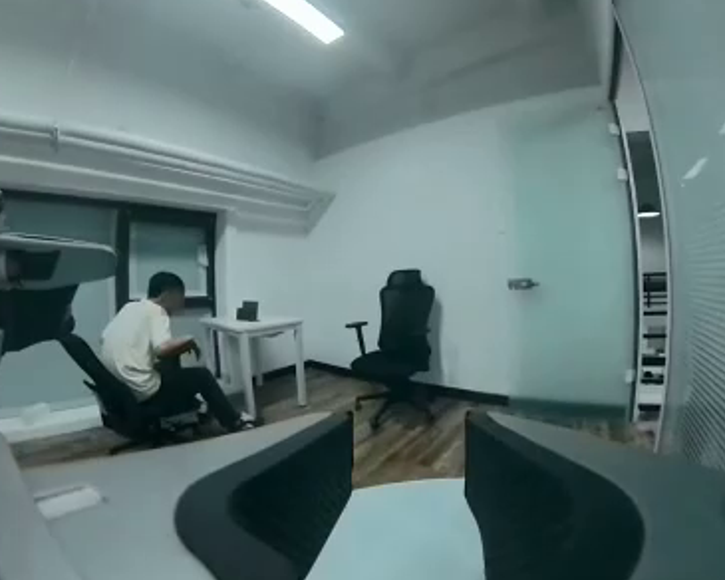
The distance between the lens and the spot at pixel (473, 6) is 1.91 m.
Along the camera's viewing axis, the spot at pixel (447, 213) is 2.41 m out.
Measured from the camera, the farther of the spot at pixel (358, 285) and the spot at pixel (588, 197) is the spot at pixel (358, 285).
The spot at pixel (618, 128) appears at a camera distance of 1.46 m.
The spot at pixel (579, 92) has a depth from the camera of 1.62 m.
